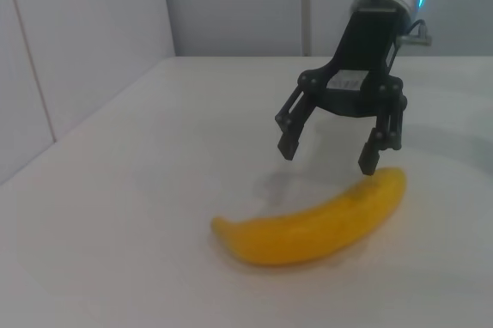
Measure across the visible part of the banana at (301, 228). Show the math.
Physical size ≈ 15.2 cm
Edges: (229, 250), (401, 199)
Size in pixels = √((401 - 229)² + (250 - 199)²) = 179 px
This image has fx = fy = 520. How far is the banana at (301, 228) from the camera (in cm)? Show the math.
Depth = focal length · physical size / size in pixels = 520 · 15.2 / 179 = 44.2 cm
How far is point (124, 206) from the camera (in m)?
0.510
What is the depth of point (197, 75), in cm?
83.8
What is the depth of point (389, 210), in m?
0.438
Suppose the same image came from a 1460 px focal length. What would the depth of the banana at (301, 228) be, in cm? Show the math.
Depth = focal length · physical size / size in pixels = 1460 · 15.2 / 179 = 124.0 cm
